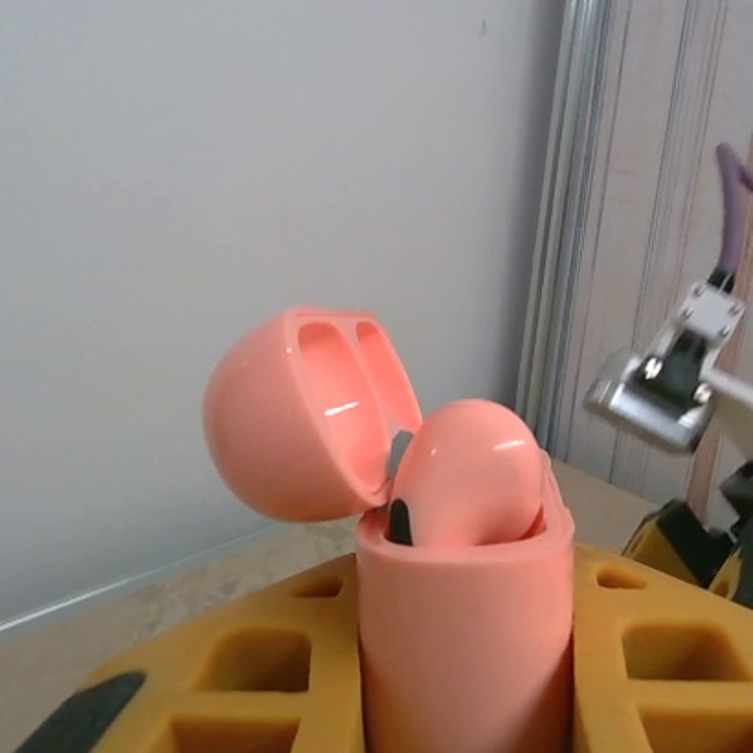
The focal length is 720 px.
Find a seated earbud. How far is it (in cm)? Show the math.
Pixel: (469, 487)
Edge pixels: (397, 473), (542, 473)
Span in the image = 542 - 397 = 145 px
Actual span ~ 1.4 cm
Depth = focal length * actual span / span in the image = 720 * 1.4 / 145 = 7.0 cm
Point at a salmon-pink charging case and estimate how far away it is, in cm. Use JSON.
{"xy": [309, 399], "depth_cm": 6.2}
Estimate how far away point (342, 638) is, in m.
0.067
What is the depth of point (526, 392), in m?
1.019
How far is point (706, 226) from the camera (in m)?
0.833
